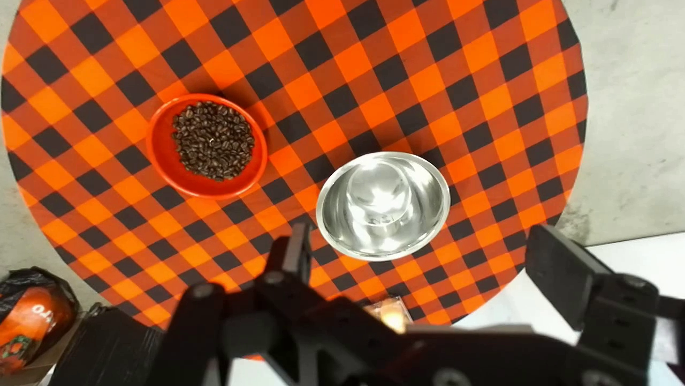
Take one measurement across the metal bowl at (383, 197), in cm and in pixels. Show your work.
True size: about 19.8 cm
Opposite edges: (317, 206), (449, 206)
Size in the image = 449 - 317 = 132 px
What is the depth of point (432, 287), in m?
0.792
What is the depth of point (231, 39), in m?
0.513
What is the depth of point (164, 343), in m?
0.089
